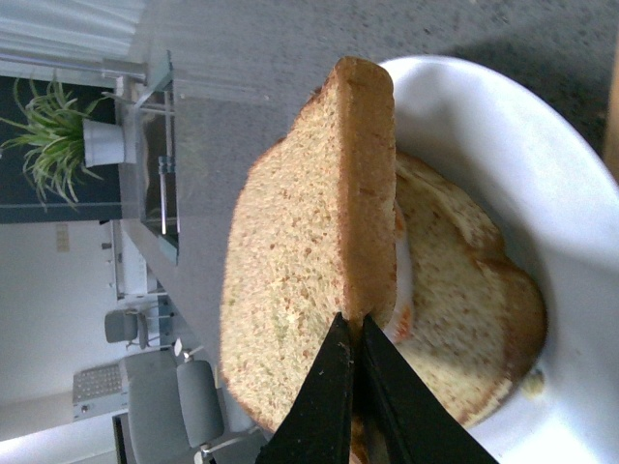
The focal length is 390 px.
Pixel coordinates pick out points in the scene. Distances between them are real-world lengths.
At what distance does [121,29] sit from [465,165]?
42.79 inches

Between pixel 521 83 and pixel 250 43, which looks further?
pixel 250 43

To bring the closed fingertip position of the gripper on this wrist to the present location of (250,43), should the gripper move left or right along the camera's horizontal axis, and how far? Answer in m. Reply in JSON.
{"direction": "left", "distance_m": 0.064}

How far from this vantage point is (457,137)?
12.8cm

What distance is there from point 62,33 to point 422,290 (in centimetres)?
116.5

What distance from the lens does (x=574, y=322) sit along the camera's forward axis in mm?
109

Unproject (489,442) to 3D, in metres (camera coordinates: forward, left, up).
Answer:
(0.134, -0.063, -0.072)

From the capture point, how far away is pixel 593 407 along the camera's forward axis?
0.342ft

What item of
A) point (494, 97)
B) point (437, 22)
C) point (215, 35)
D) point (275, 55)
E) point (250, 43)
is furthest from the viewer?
point (215, 35)

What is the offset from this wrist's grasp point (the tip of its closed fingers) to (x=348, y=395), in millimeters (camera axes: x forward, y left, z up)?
(-28, 1, -7)

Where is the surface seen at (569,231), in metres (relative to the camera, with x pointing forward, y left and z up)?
(0.102, -0.069, 0.001)

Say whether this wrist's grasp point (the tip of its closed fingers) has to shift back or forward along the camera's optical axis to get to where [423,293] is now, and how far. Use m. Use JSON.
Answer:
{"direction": "forward", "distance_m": 0.041}

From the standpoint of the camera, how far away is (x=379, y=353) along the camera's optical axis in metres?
0.08

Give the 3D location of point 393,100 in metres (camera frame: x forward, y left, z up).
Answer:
(0.109, -0.024, 0.039)

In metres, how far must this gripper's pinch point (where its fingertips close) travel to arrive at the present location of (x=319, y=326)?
0.01

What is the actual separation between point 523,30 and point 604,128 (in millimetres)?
45

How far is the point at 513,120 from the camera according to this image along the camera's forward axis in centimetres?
10.6

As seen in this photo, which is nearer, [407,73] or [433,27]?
[407,73]

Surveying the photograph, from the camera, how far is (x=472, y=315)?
0.13 metres

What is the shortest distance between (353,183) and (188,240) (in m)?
0.60

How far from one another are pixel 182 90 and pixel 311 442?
66.8cm

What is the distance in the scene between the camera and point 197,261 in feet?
1.98

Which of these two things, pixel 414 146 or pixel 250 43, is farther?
pixel 250 43

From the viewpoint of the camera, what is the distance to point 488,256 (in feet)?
0.41

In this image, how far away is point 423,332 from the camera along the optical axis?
0.14 m

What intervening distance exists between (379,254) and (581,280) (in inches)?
2.23

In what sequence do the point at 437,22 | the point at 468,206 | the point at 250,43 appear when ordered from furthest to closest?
1. the point at 250,43
2. the point at 437,22
3. the point at 468,206
